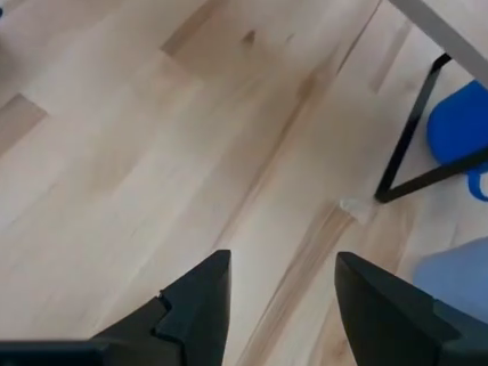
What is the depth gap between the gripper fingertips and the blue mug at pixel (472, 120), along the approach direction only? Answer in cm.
That'd be 21.1 cm.

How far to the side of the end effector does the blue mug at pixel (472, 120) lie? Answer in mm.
Best guess: 172 mm right.

